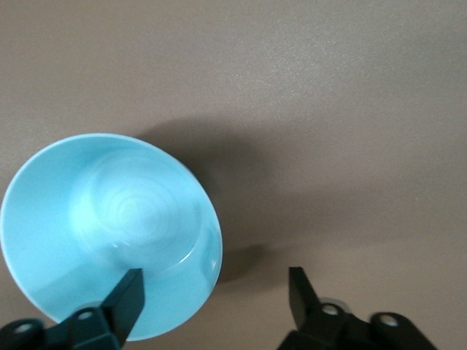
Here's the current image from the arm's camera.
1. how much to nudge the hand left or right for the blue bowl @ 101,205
Left: 8.3 cm
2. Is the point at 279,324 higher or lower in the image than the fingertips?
Lower
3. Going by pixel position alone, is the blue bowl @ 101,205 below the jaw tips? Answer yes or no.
No
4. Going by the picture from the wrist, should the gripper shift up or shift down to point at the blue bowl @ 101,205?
Up
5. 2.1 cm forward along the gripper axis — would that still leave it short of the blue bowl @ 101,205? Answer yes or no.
Yes
